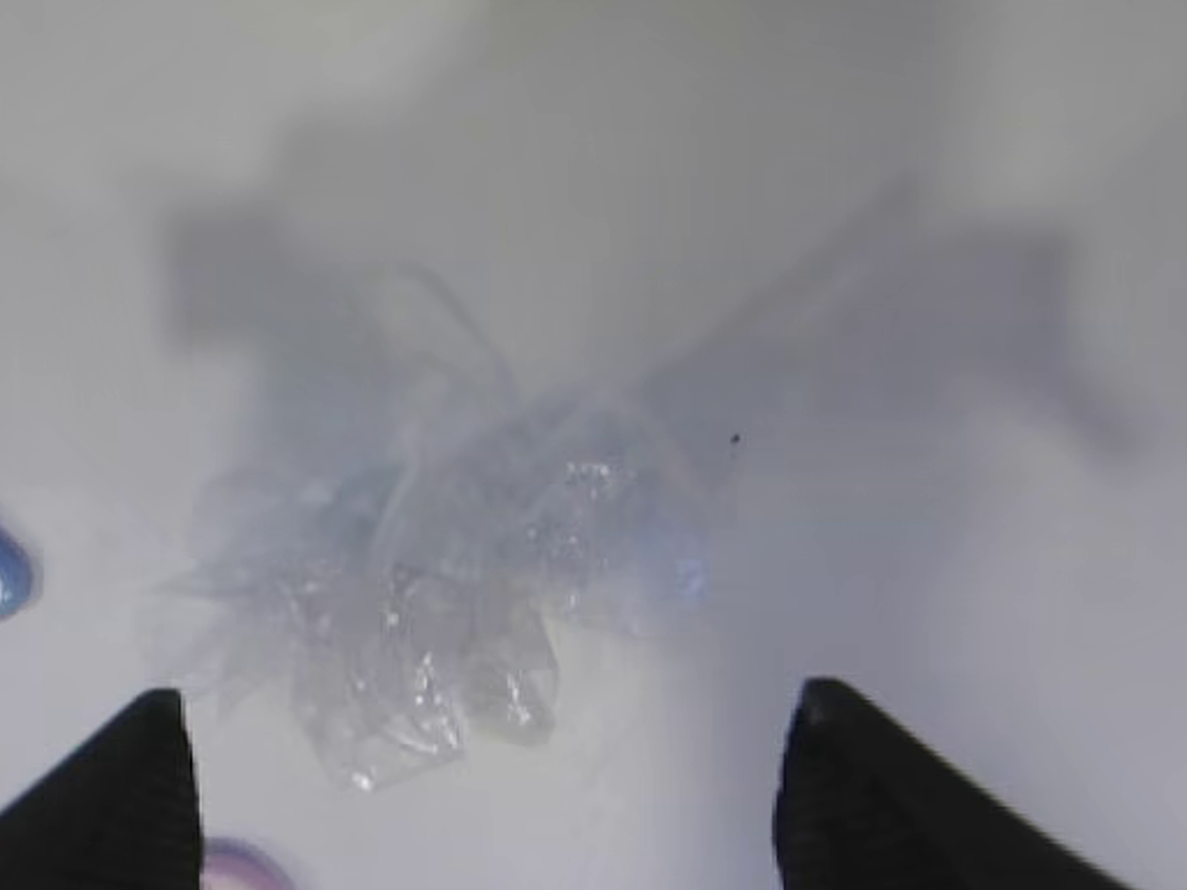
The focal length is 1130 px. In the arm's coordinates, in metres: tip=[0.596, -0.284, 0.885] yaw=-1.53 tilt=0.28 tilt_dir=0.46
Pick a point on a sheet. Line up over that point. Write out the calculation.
Sheet: at (446, 578)
Going straight down, the gripper lands at: (530, 534)
Offset right in the image ≈ -0.016 m
Offset up in the image ≈ -0.008 m
Image right, in the arm's axes = (cos(yaw), sin(yaw)) = (cos(-1.53), sin(-1.53)) = (0.041, -0.999)
Image up, in the arm's axes = (-sin(yaw), cos(yaw)) = (0.999, 0.041)
Move = offset right × image right + offset up × image up = -0.016 × (0.041, -0.999) + (-0.008) × (0.999, 0.041) = (-0.009, 0.016) m
New position = tip + move = (0.596, -0.284) + (-0.009, 0.016) = (0.587, -0.268) m
Length of the move = √((-0.009)² + 0.016²) = 0.018 m
Lined up already (within 0.02 m)? 0.018 < 0.02, so yes
